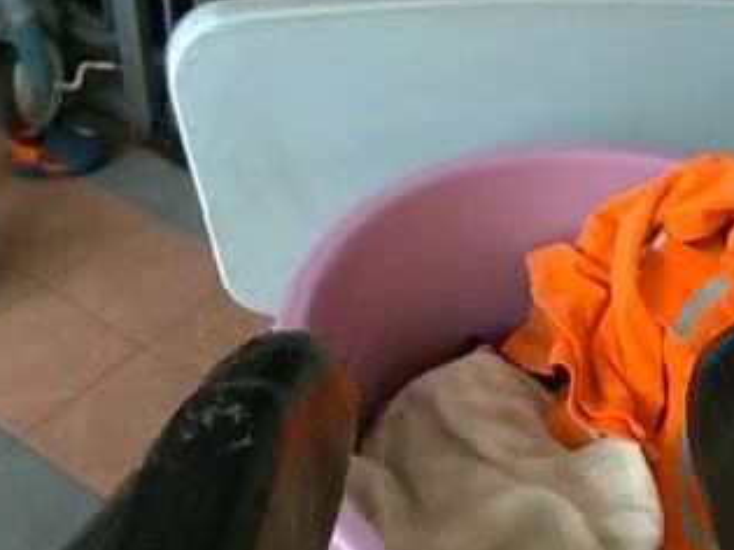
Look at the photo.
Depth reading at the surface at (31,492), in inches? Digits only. 39.5
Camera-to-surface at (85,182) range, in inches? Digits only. 53.4
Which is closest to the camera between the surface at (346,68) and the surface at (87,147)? surface at (346,68)
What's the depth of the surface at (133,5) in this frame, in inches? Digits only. 52.2
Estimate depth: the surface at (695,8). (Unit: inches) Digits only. 20.6
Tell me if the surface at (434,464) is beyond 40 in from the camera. Nope
